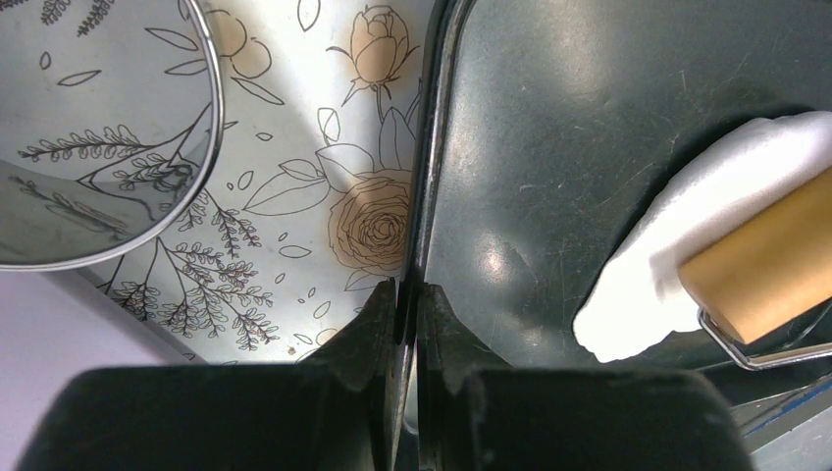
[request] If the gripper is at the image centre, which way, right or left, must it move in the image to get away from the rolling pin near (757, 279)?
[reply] left
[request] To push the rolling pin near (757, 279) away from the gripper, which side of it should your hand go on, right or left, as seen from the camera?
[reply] left
